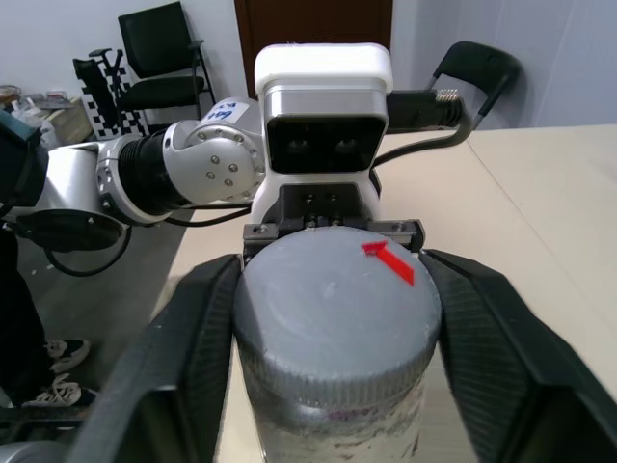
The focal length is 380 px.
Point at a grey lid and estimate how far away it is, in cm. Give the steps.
Position in the image: (335, 332)
Opposite edges: (234, 312), (439, 320)
Apparent span = √((439 - 234)² + (320 - 312)²) = 205 px
Physical span ≈ 4.4 cm
Distance = focal length · physical span / apparent span = 380 · 4.4 / 205 = 8.2 cm
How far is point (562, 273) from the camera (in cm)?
36.8
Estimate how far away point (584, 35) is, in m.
0.85
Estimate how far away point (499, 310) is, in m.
0.07
